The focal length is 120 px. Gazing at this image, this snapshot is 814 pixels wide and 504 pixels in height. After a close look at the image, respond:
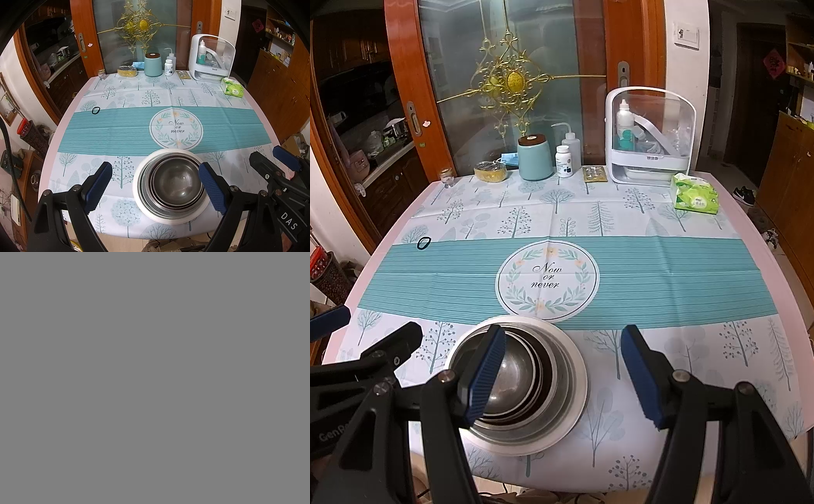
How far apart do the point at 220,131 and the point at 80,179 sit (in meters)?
0.54

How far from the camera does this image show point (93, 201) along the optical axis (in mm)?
70

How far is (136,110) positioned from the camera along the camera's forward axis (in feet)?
1.61

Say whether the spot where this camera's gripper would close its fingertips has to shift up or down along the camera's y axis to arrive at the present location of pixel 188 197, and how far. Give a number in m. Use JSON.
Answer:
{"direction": "down", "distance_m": 0.106}

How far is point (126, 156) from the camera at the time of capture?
36.8cm

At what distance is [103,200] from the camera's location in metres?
0.28

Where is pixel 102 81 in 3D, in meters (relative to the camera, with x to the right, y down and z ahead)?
(-0.335, -0.322, 0.672)

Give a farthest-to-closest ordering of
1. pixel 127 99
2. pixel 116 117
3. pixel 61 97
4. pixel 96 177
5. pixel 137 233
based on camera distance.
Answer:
pixel 61 97, pixel 127 99, pixel 116 117, pixel 137 233, pixel 96 177

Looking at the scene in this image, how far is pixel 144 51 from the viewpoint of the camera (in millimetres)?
656

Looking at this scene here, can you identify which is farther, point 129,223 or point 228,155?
point 228,155

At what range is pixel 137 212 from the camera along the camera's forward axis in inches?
10.40

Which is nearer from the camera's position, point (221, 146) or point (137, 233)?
point (137, 233)

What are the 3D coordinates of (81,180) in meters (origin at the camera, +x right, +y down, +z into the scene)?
(-0.236, 0.160, 0.312)

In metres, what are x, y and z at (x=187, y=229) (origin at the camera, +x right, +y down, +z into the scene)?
(0.089, 0.262, 0.229)

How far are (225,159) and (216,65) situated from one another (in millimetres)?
519

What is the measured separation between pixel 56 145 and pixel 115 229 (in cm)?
41.4

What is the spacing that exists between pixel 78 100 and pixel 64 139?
0.27 meters

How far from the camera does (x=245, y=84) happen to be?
82.44 inches

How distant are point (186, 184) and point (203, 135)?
0.22 m

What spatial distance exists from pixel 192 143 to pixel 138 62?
671 mm

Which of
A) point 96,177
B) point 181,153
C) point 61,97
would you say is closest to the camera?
point 96,177

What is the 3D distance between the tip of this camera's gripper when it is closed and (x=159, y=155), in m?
0.22

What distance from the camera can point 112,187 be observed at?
30.7 centimetres

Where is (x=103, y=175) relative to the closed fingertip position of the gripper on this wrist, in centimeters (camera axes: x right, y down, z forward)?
(-4.4, 0.4, -4.0)

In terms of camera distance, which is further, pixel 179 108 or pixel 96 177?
pixel 179 108

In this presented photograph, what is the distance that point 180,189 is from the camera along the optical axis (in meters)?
0.24

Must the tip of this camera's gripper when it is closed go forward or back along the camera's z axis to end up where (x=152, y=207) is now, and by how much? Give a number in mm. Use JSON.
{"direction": "forward", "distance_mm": 112}
